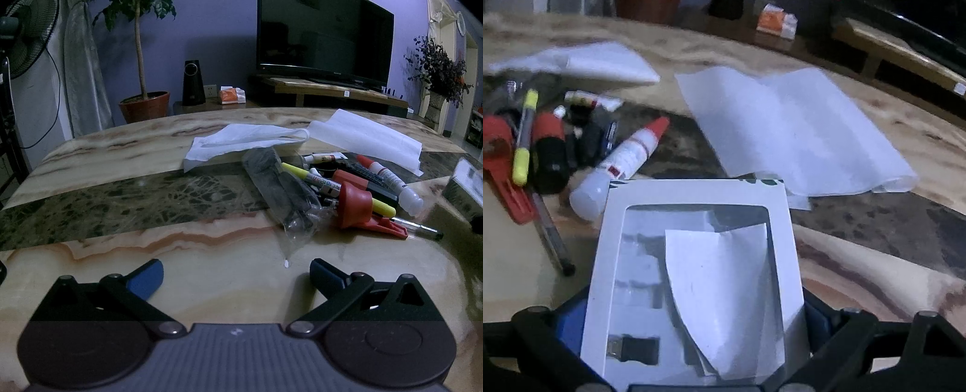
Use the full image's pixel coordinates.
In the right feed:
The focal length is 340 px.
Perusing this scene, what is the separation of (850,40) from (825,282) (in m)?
0.92

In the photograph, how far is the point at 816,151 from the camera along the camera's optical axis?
1.061 feet

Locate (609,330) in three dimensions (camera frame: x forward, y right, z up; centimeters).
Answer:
(11.0, -4.0, -4.7)

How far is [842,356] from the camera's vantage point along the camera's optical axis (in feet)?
0.23

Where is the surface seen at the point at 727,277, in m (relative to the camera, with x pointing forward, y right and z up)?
(0.127, 0.001, -0.030)

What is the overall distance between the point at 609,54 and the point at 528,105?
13.8 cm

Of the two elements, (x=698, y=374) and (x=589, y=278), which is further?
(x=589, y=278)

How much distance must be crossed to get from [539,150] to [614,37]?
0.34 m

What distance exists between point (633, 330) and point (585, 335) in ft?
0.06

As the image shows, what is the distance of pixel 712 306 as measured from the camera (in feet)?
0.40

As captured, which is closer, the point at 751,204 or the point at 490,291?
the point at 751,204

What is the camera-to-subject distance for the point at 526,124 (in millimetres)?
245

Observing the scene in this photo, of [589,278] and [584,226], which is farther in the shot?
[584,226]

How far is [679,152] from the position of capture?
11.31 inches

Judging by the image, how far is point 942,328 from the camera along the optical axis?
0.08m

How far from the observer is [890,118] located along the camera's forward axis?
45.4 centimetres

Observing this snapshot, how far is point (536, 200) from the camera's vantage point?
0.685 feet
